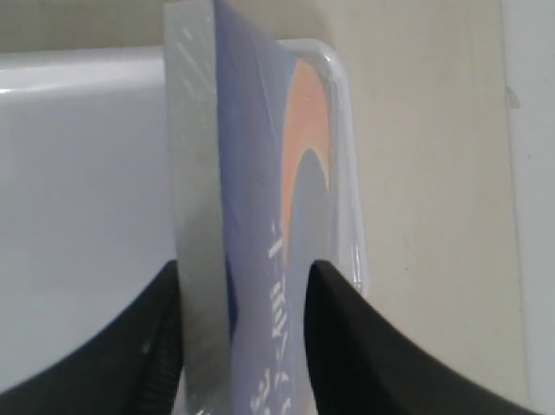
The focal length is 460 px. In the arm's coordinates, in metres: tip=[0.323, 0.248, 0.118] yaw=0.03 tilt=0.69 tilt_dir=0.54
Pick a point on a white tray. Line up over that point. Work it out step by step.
White tray: at (68, 153)
Where the gripper would land: (95, 226)
Gap right in the picture: about -0.012 m
Gap up in the picture: about 0.034 m
Picture right, in the arm's axes = (cos(yaw), sin(yaw)) = (cos(0.03), sin(0.03)) = (1.000, 0.030)
Picture up, in the arm's axes = (-sin(yaw), cos(yaw)) = (-0.030, 1.000)
Move = gap right * picture right + gap up * picture up = -0.012 * (1.000, 0.030) + 0.034 * (-0.030, 1.000) = (-0.013, 0.034) m
Goal = tip + move = (0.323, 0.248) + (-0.013, 0.034) = (0.310, 0.282) m
Length of the move = sqrt((-0.013)^2 + 0.034^2) = 0.036 m
Lined up before moving (within 0.02 m)? 0.036 >= 0.02, so no
